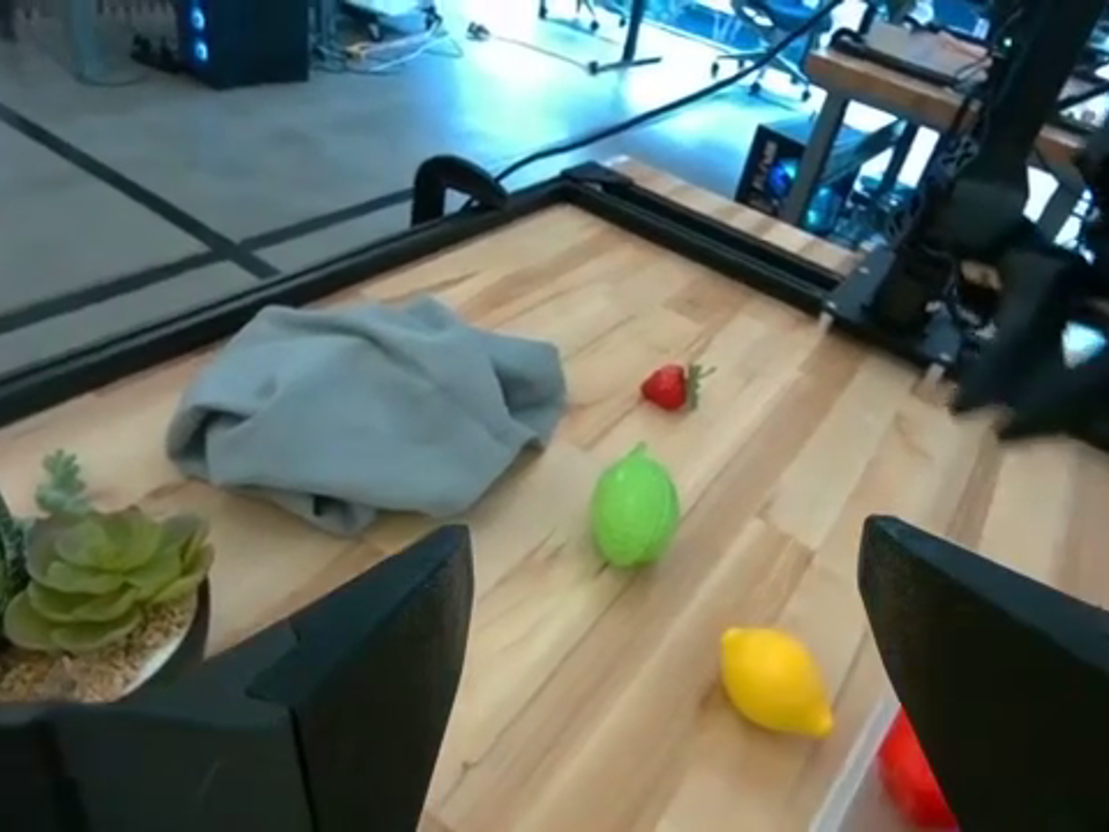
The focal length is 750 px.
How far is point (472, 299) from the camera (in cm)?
62.1
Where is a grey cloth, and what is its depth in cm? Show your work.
Location: (363, 412)
Edge pixels: (221, 352), (508, 464)
Size in pixels = sqrt((508 - 221)^2 + (464 - 352)^2) = 308 px
Physical size ≈ 18.3 cm
Depth = focal length * physical size / size in pixels = 750 * 18.3 / 308 = 44.6 cm
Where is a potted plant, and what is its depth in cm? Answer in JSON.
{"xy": [45, 608], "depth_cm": 26.0}
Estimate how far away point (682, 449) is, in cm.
52.2
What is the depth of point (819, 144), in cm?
192.6
